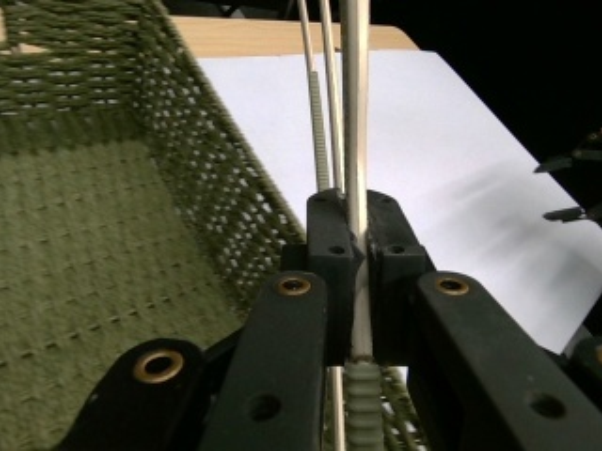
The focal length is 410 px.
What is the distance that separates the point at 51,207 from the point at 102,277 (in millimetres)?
66

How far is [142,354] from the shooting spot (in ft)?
0.207

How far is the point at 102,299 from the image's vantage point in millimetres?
282

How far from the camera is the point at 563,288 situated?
1.724 feet

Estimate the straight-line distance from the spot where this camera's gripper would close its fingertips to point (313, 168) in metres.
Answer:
0.348

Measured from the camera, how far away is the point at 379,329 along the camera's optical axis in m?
0.087

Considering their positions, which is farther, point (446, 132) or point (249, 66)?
point (446, 132)

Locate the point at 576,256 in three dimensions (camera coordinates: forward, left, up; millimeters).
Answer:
(586, -413, -46)

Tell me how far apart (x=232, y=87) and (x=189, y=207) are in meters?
0.195

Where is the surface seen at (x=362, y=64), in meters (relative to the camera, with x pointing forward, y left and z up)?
(0.086, -0.013, 0.034)

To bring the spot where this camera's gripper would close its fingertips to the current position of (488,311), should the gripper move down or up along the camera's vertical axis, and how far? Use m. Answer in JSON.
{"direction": "down", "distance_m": 0.019}

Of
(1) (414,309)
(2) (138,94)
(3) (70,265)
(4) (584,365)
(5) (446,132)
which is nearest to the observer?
(4) (584,365)

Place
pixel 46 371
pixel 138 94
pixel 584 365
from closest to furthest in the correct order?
pixel 584 365 < pixel 46 371 < pixel 138 94

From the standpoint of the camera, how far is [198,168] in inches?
11.99

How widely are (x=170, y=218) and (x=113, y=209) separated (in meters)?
0.042

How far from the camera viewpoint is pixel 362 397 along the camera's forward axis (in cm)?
7.9

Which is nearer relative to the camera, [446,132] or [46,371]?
[46,371]

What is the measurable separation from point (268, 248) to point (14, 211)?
7.14 inches

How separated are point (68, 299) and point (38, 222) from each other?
63 mm

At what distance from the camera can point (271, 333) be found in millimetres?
64

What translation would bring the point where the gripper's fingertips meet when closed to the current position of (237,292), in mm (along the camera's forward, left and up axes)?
(201, 57, -54)

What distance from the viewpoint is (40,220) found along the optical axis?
0.294m

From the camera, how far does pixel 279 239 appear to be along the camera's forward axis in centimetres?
24.8

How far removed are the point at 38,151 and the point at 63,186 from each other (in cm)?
3.7

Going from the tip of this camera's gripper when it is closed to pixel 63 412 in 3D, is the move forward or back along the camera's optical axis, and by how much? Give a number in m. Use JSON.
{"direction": "forward", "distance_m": 0.133}

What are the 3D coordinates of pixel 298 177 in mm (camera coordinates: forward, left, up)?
(433, 2, 51)

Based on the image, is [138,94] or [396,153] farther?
[396,153]
